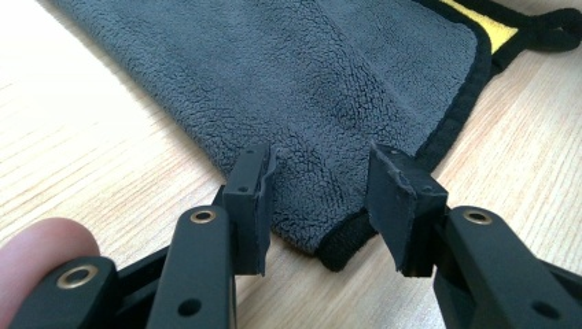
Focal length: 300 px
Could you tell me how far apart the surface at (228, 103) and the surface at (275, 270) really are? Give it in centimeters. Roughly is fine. That's roughly 7 centimeters.
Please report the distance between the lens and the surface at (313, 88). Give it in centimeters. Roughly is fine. Around 14 centimeters.
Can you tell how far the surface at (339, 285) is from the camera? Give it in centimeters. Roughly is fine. Around 10 centimeters.
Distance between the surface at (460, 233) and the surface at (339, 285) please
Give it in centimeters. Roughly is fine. I'd say 5 centimeters.
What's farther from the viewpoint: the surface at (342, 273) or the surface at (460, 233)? The surface at (342, 273) lies farther out.
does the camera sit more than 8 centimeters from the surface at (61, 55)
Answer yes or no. yes
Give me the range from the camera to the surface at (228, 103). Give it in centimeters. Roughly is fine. Depth: 12 centimeters.
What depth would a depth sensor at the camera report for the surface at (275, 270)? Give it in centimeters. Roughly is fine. Close to 10 centimeters.
